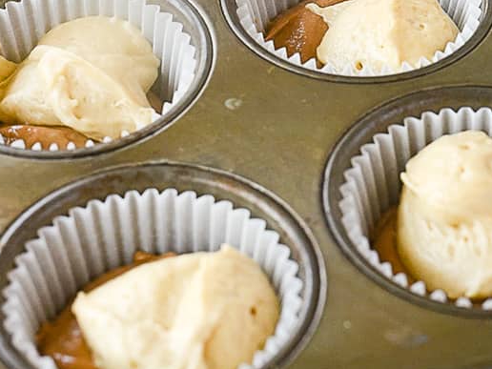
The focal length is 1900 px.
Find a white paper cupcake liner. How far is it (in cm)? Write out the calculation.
Position in the image: (117, 247)
Opposite edges: (5, 288), (291, 254)
Apparent size = sqrt((291 - 5)**2 + (288 - 254)**2) = 288 px
Physical size ~ 7.2 cm
Distance from the camera = focal length * physical size / apparent size = 1900 * 7.2 / 288 = 47.5 cm
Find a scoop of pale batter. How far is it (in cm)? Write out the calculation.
Position in the image: (178, 322)
Opposite edges: (90, 345), (275, 295)
Apparent size = sqrt((275 - 90)**2 + (345 - 295)**2) = 192 px
Physical size ~ 4.6 cm
Distance from the camera = focal length * physical size / apparent size = 1900 * 4.6 / 192 = 45.5 cm
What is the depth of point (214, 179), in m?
0.48
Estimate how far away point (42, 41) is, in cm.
54.3
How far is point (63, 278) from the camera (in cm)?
47.8
